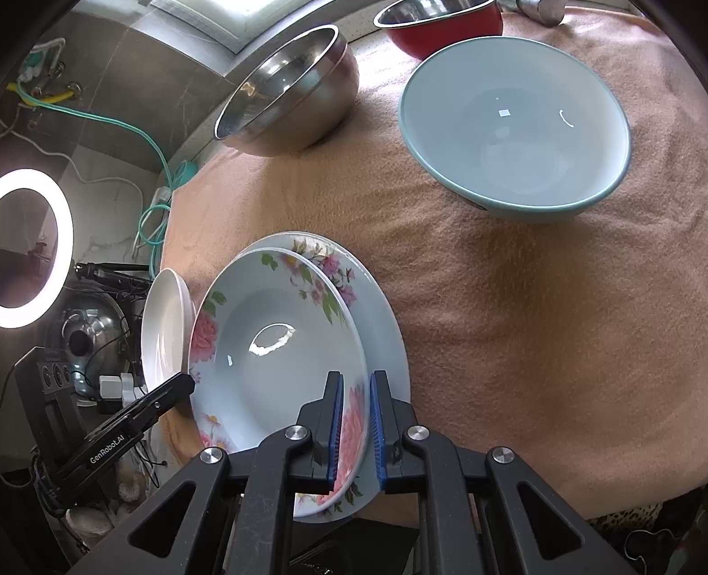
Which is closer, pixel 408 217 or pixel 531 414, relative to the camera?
pixel 531 414

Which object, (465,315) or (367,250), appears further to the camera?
(367,250)

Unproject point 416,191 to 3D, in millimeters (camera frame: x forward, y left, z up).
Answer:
(165, -40, 62)

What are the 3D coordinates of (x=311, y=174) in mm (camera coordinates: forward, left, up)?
(221, 36, 97)

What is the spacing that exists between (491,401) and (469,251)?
0.257 ft

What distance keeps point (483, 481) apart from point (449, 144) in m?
0.140

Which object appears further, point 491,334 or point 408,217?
point 408,217

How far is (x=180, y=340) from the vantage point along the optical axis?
298 mm

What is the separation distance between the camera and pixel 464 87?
110mm

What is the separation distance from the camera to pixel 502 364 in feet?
0.386

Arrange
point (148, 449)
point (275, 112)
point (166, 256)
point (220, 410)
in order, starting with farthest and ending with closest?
point (148, 449), point (166, 256), point (220, 410), point (275, 112)

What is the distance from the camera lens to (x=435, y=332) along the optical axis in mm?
139

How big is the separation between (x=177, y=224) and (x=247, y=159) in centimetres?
18.7

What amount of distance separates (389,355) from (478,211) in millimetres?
95

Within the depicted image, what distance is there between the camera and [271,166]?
10.12 inches

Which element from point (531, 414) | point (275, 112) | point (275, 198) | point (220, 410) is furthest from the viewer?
point (275, 198)

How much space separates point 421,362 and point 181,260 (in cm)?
34.9

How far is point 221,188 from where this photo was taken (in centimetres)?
31.1

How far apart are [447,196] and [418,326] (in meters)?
0.080

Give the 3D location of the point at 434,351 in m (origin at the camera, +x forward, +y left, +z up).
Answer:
(0.137, -0.042, -0.033)

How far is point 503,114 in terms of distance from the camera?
111 mm

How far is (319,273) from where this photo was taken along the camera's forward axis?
14.2cm

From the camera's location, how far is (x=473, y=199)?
0.315 feet
